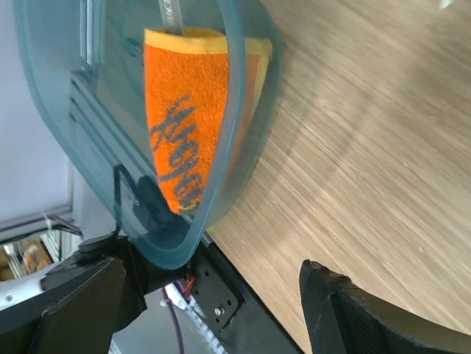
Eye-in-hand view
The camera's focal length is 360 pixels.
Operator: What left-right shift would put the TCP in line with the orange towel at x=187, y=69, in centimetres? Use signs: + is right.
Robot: -1.7
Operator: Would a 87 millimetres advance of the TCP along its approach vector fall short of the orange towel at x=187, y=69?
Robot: yes
